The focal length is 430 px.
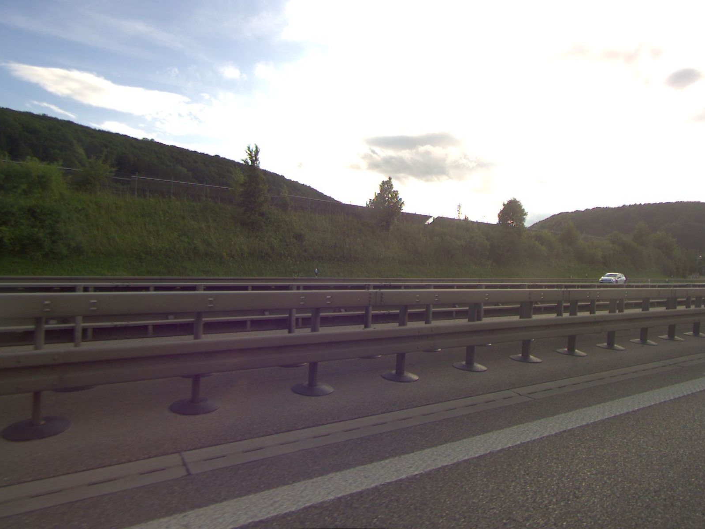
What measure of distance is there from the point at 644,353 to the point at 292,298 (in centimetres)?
677

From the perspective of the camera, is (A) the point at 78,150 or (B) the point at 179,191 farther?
(B) the point at 179,191

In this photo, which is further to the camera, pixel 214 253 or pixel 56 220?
pixel 214 253

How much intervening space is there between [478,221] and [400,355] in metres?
52.0

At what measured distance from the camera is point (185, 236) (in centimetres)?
2905

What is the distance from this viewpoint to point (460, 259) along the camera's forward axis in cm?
4681

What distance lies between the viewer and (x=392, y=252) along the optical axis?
4044 centimetres

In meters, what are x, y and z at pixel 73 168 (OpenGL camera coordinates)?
(-20.06, 6.64, -30.90)

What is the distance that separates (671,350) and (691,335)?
2.40 m

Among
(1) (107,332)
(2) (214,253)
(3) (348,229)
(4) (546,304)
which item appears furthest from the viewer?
(3) (348,229)

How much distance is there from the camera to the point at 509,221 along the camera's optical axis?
54424mm

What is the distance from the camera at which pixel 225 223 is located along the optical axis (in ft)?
107

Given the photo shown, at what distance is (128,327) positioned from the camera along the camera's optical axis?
537 centimetres

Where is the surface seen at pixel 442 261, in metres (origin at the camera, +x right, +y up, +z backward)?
(9.16, 0.29, -44.41)

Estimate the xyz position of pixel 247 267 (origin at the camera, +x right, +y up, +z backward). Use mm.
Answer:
(-7191, -227, -29526)

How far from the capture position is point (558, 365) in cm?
662

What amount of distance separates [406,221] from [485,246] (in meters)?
9.93

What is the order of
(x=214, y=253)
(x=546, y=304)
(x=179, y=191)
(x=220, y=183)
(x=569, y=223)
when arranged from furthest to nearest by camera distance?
(x=569, y=223) → (x=220, y=183) → (x=179, y=191) → (x=214, y=253) → (x=546, y=304)

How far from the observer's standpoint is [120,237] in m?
26.6

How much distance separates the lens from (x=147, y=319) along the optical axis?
5.41 metres

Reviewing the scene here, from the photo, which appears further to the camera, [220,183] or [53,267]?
[220,183]

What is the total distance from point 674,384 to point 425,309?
3613mm

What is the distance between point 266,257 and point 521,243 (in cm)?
3652
